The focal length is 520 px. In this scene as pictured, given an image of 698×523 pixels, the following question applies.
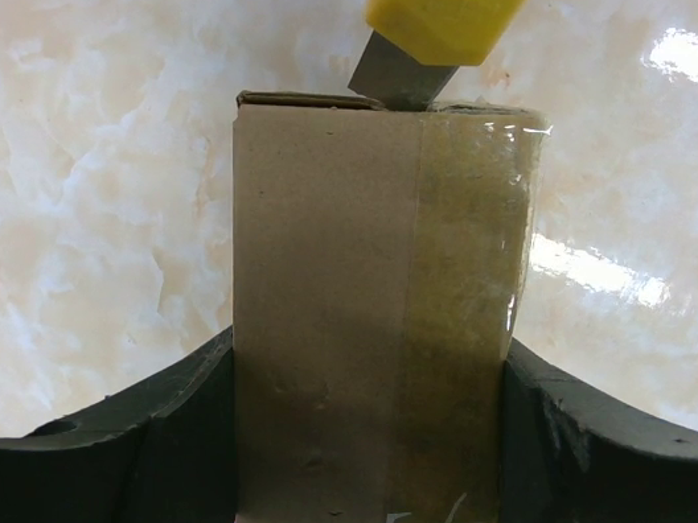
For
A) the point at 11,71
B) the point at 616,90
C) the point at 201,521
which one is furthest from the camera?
the point at 11,71

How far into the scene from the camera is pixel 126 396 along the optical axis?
0.299 feet

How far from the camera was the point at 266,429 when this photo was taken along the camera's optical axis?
117 millimetres

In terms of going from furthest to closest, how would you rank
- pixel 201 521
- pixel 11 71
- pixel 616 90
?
pixel 11 71 → pixel 616 90 → pixel 201 521

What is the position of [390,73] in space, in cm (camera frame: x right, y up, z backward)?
(0.8, 3.6, -9.9)

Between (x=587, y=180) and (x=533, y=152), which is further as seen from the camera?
(x=587, y=180)

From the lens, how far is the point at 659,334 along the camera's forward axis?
0.665ft

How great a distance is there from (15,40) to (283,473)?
208mm

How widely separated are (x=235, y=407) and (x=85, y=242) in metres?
0.14

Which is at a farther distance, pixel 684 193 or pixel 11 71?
pixel 11 71

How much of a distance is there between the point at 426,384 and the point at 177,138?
15.4cm

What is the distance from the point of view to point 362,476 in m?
0.12

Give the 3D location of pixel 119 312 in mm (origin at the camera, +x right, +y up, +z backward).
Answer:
(-102, -23, -230)

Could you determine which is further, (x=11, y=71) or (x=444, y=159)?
(x=11, y=71)

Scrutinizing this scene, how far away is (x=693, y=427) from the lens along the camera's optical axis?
0.21m

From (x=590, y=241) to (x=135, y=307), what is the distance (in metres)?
0.19

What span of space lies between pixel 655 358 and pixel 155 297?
21.1 cm

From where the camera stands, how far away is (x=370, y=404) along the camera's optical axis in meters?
0.11

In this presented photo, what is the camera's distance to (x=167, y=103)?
210 mm

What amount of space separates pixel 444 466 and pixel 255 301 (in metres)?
0.06

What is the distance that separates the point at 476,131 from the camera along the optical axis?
0.330ft

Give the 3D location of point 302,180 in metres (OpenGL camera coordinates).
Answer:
(-0.010, 0.017, -0.106)

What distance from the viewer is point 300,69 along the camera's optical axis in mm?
201
